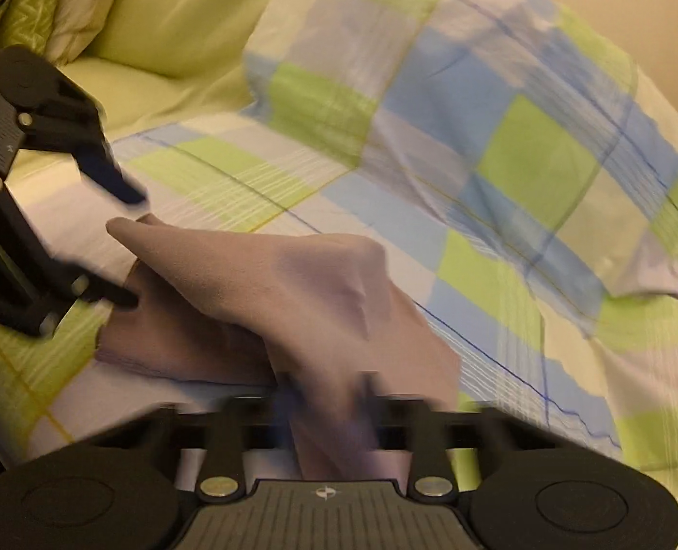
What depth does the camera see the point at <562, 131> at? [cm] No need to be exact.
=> About 43 cm.
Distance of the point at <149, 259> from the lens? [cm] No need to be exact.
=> About 17 cm.
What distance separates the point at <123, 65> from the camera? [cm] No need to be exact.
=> About 58 cm.
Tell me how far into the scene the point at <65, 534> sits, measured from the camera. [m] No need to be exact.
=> About 0.03 m.
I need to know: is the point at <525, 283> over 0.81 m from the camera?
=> No.
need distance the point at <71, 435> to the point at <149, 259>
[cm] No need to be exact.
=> About 11 cm.
